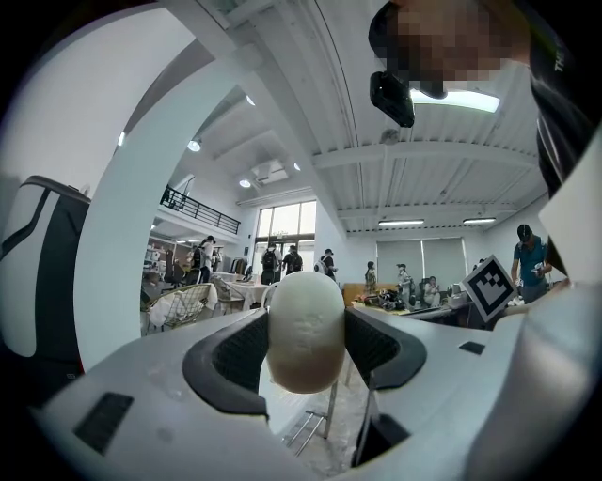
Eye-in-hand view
Operator: quick check: the point at x=419, y=198 or the point at x=246, y=272 closer to cam?
Options: the point at x=419, y=198 | the point at x=246, y=272
Robot: the point at x=419, y=198
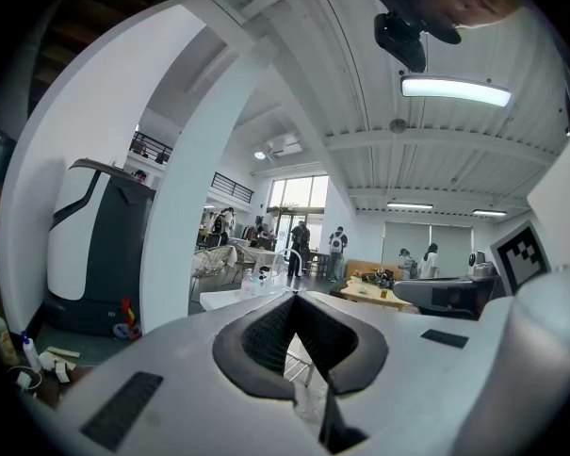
Operator: quick check: the point at x=385, y=241 or the point at x=382, y=163 closer to cam?
Options: the point at x=382, y=163 | the point at x=385, y=241
Robot: the point at x=382, y=163
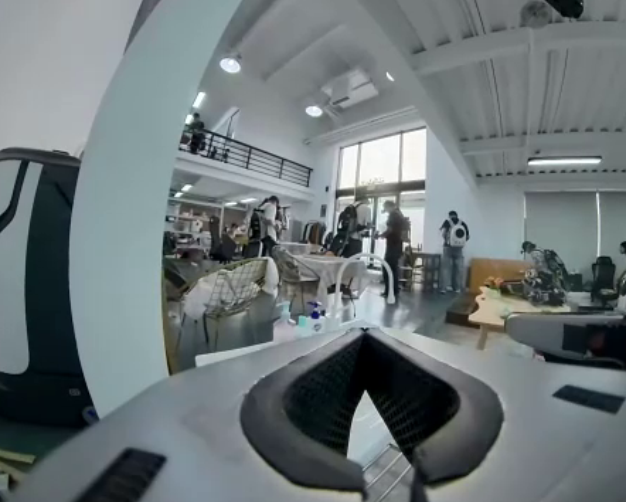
Operator: quick check: the point at x=548, y=285 or the point at x=347, y=194 closer to cam?
Options: the point at x=347, y=194 | the point at x=548, y=285
Robot: the point at x=548, y=285
